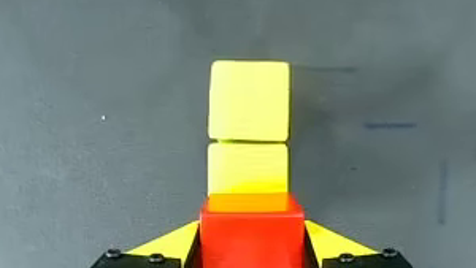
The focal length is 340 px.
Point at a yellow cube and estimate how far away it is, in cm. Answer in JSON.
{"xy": [248, 92], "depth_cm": 12.6}
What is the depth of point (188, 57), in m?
0.218
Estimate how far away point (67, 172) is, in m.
0.215
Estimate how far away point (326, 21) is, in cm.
21.7
